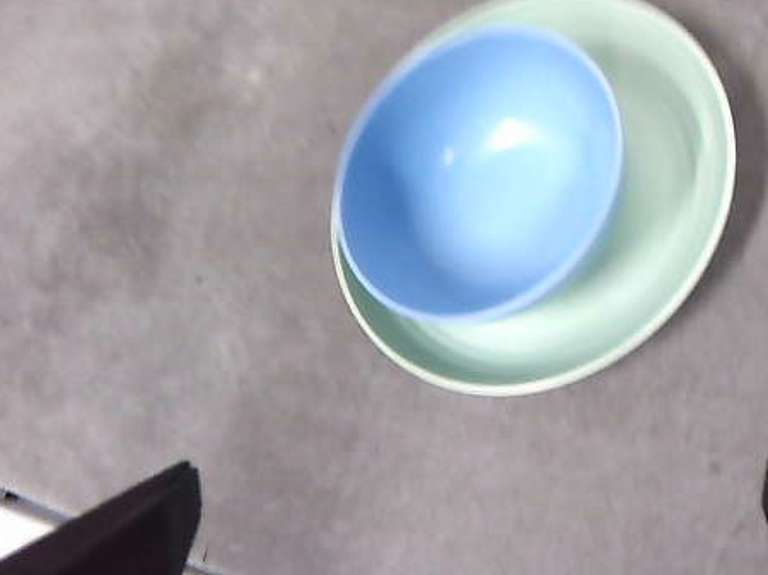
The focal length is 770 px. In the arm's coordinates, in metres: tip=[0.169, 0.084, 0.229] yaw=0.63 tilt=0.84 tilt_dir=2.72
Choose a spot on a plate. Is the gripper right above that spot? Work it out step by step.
Plate: pixel (673, 183)
Spot straight below the gripper: (743, 537)
Error right in the image ≈ -0.013 m
Error up in the image ≈ 0.153 m
Image right, in the arm's axes = (cos(yaw), sin(yaw)) = (cos(0.63), sin(0.63)) = (0.808, 0.589)
Image up, in the arm's axes = (-sin(yaw), cos(yaw)) = (-0.589, 0.808)
Move = error right · image right + error up · image up = -0.013 · (0.808, 0.589) + 0.153 · (-0.589, 0.808) = (-0.101, 0.116) m
Goal = tip + move = (0.169, 0.084) + (-0.101, 0.116) = (0.068, 0.200) m
Distance to move = √((-0.101)² + 0.116²) = 0.154 m
Lined up (within 0.02 m)? 0.154 ≥ 0.02, so no
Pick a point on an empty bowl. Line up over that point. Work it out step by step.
Empty bowl: pixel (480, 171)
Spot straight below the gripper: (743, 537)
Error right in the image ≈ -0.109 m
Error up in the image ≈ 0.180 m
Image right, in the arm's axes = (cos(yaw), sin(yaw)) = (cos(0.63), sin(0.63)) = (0.808, 0.589)
Image up, in the arm's axes = (-sin(yaw), cos(yaw)) = (-0.589, 0.808)
Move = error right · image right + error up · image up = -0.109 · (0.808, 0.589) + 0.180 · (-0.589, 0.808) = (-0.194, 0.081) m
Goal = tip + move = (0.169, 0.084) + (-0.194, 0.081) = (-0.025, 0.165) m
Distance to move = √((-0.194)² + 0.081²) = 0.210 m
Lined up to begin with (within 0.02 m)? 0.210 ≥ 0.02, so no
